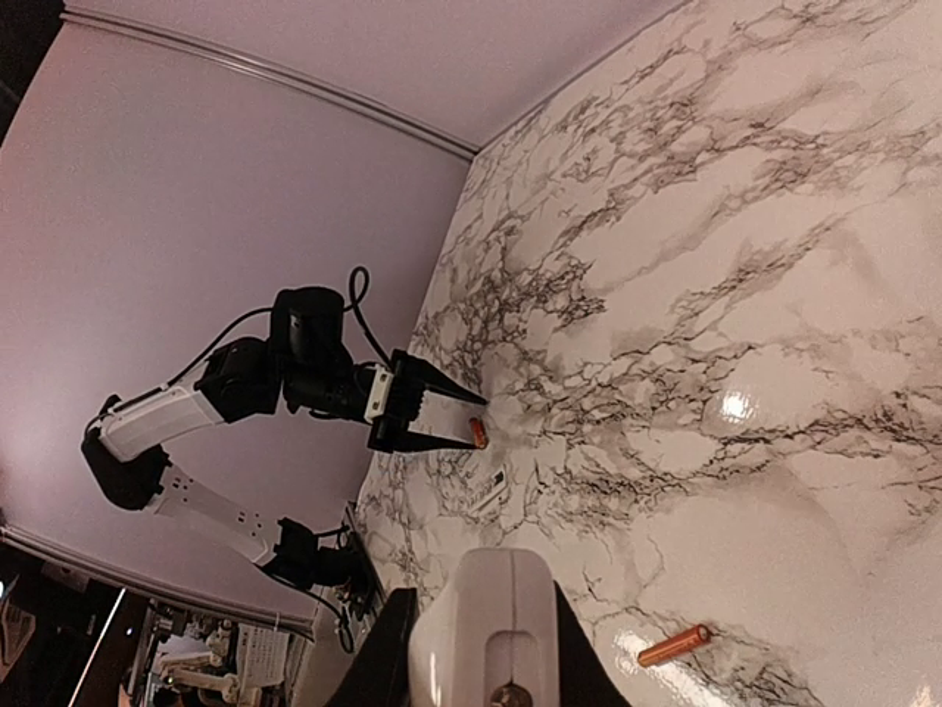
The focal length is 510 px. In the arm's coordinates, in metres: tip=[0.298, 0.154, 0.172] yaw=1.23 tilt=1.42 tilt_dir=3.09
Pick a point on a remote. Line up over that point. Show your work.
Remote: pixel (490, 491)
Going straight down, the gripper lands at: (825, 612)
Error right in the image ≈ -0.257 m
Error up in the image ≈ 0.196 m
Image right, in the arm's axes = (cos(yaw), sin(yaw)) = (cos(1.23), sin(1.23)) = (0.334, 0.942)
Image up, in the arm's axes = (-sin(yaw), cos(yaw)) = (-0.942, 0.334)
Move = error right × image right + error up × image up = -0.257 × (0.334, 0.942) + 0.196 × (-0.942, 0.334) = (-0.270, -0.177) m
New position = tip + move = (0.298, 0.154) + (-0.270, -0.177) = (0.028, -0.023) m
Length of the move = √((-0.270)² + (-0.177)²) = 0.323 m
Lined up already (within 0.02 m)? 0.323 ≥ 0.02, so no
